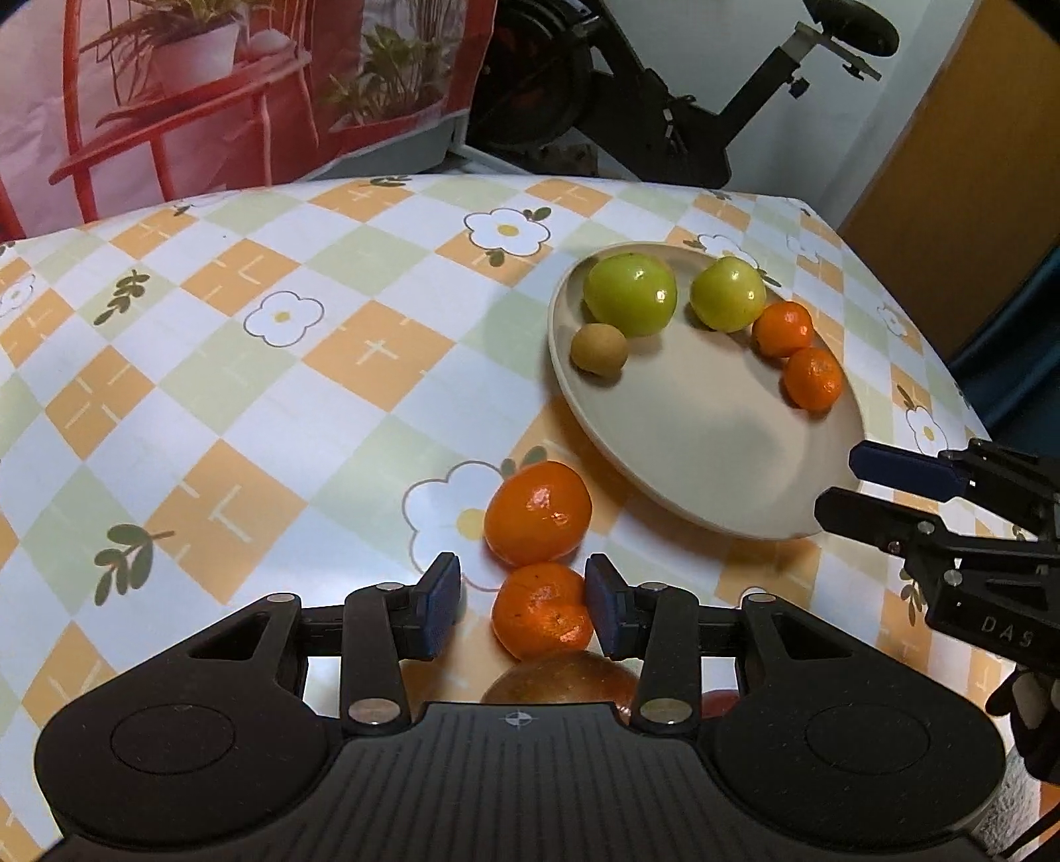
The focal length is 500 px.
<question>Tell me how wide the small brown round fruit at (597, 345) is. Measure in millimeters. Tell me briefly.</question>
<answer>Around 28 millimetres, I'd say.</answer>
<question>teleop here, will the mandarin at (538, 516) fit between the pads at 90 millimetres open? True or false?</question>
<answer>True</answer>
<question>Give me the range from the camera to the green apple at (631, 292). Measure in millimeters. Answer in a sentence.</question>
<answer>It's roughly 238 millimetres from the lens.</answer>
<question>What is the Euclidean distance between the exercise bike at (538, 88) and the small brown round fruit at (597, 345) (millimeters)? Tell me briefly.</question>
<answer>Roughly 1147 millimetres.</answer>
